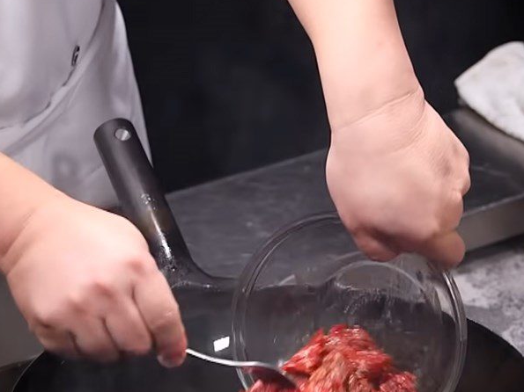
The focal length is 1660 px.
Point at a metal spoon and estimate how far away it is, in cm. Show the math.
Position in the image: (250, 368)
Opposite edges: (185, 351), (296, 381)
Apparent size = √((296 - 185)² + (381 - 351)²) = 115 px
True size ≈ 7.0 cm
Distance = focal length × true size / apparent size = 1660 × 7.0 / 115 = 101.0 cm
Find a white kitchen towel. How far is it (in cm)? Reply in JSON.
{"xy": [521, 98], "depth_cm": 151.5}
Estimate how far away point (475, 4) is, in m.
1.693
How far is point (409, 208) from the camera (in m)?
0.992
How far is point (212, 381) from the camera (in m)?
1.103
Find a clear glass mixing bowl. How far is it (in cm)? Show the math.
Position in the image: (351, 296)
Opposite edges: (244, 272), (464, 345)
Apparent size = √((464 - 244)² + (345 - 272)²) = 232 px
True size ≈ 15.1 cm
Distance = focal length × true size / apparent size = 1660 × 15.1 / 232 = 108.0 cm
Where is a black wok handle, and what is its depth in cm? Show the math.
Position in the image: (143, 196)
Opposite edges: (107, 122), (182, 275)
Apparent size = √((182 - 107)² + (275 - 122)²) = 170 px
True size ≈ 11.6 cm
Distance = focal length × true size / apparent size = 1660 × 11.6 / 170 = 113.3 cm
